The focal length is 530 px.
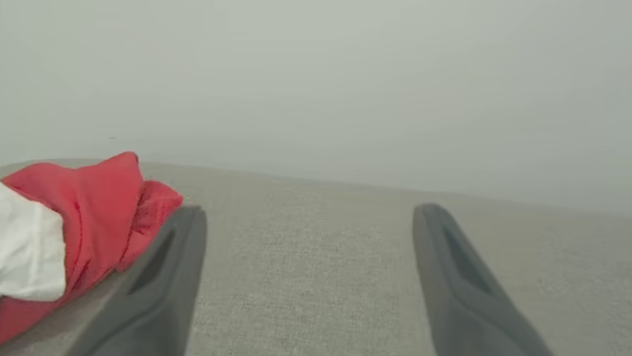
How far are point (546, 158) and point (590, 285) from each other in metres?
0.333

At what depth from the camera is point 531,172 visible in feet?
2.184

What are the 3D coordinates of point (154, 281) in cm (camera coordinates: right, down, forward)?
(-2.6, 1.7, 8.6)

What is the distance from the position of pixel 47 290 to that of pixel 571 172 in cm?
60.8

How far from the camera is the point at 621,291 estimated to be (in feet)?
1.149

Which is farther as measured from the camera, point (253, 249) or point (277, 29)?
point (277, 29)

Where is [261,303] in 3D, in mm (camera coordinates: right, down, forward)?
(-33, 77, 320)

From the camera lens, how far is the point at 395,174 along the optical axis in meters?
0.693

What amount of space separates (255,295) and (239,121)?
1.329 ft

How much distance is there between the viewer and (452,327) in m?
0.081

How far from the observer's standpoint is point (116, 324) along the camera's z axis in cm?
7.6

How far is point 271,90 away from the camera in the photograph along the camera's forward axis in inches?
26.50

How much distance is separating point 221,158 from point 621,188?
1.734 feet

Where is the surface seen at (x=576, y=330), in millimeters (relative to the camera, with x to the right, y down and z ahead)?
(158, 92, 310)

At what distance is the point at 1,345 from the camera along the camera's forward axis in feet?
0.926

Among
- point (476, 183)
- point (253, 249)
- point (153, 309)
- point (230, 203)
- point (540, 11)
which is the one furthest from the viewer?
point (476, 183)

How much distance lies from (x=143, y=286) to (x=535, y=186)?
66.3 centimetres

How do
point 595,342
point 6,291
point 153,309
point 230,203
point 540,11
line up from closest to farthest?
point 153,309 → point 6,291 → point 595,342 → point 230,203 → point 540,11

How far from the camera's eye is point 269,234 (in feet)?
1.291

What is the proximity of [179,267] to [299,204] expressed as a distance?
357 millimetres

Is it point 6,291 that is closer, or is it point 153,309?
point 153,309

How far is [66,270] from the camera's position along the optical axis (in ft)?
0.965

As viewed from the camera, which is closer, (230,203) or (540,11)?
(230,203)
